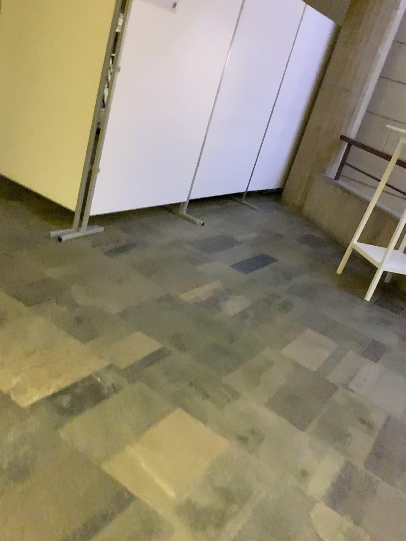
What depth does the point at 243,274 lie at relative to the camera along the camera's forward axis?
140 inches

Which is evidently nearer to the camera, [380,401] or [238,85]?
[380,401]

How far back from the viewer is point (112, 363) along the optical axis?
217cm

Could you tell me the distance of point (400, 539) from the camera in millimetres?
1706

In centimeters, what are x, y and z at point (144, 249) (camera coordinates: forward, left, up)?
(344, 39, 14)

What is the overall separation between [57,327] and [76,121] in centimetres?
148

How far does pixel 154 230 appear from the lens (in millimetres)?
3835

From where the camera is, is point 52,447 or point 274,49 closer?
point 52,447

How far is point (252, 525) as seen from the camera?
160cm

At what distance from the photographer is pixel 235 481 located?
1739 millimetres

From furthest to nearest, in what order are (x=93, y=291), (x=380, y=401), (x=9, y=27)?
(x=9, y=27)
(x=93, y=291)
(x=380, y=401)

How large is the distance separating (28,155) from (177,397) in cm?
216

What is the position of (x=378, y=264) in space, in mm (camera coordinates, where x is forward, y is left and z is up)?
(3857, -1325, 46)

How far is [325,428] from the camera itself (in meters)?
2.16

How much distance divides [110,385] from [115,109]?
1774mm

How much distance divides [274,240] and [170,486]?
3.14m

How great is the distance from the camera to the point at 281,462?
189 centimetres

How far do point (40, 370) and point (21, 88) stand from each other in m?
2.16

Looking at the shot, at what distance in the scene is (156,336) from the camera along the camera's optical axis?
2.48 metres

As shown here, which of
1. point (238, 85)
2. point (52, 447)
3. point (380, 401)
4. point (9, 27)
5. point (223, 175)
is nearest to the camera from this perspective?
point (52, 447)

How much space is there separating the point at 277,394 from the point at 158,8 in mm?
2329

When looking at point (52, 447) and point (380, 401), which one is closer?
point (52, 447)

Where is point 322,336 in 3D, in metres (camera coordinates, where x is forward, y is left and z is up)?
(3.00, -0.70, -0.39)
